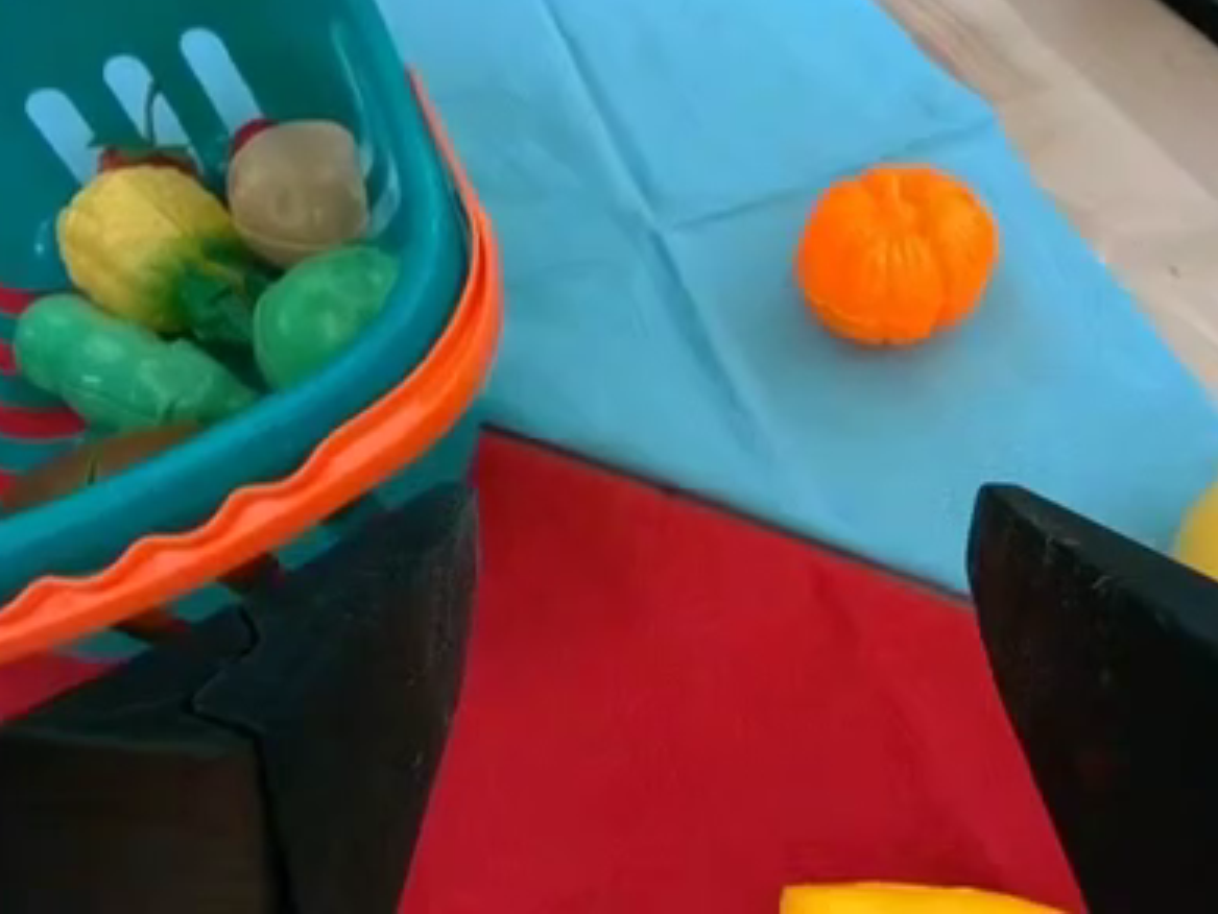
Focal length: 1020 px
<question>With zero at the image's left edge, would a horizontal ruler reading at the produce @ (327,298) exceed one at the orange ribbed toy fruit @ (897,255)?</question>
<answer>No</answer>
<question>If the orange ribbed toy fruit @ (897,255) is to end up where the produce @ (327,298) is now, must it go right or left in the camera view?</question>
<answer>Left</answer>
